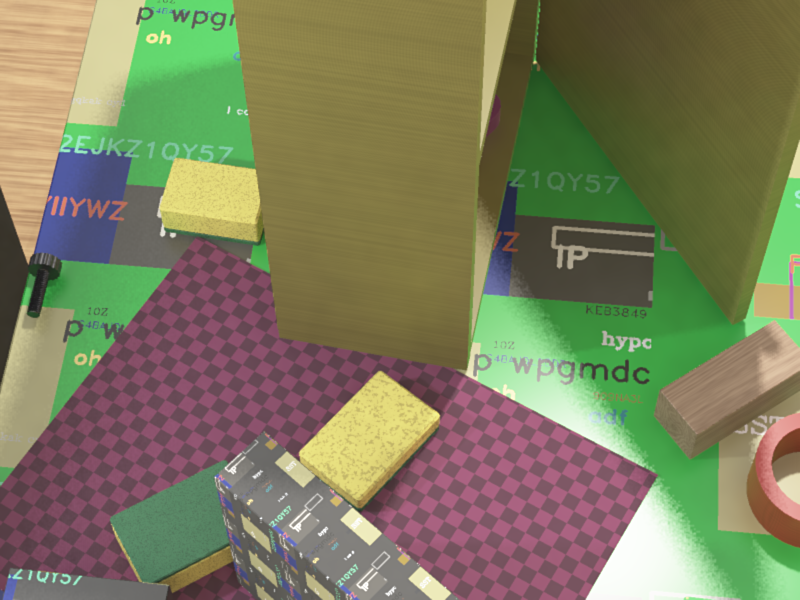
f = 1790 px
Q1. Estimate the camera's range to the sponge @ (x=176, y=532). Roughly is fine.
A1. 143 cm

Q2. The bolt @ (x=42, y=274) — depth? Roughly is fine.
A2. 158 cm

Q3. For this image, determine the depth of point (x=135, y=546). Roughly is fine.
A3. 142 cm

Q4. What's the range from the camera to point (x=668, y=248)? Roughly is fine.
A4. 161 cm

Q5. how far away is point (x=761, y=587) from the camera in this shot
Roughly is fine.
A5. 144 cm

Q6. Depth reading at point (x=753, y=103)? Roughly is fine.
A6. 135 cm

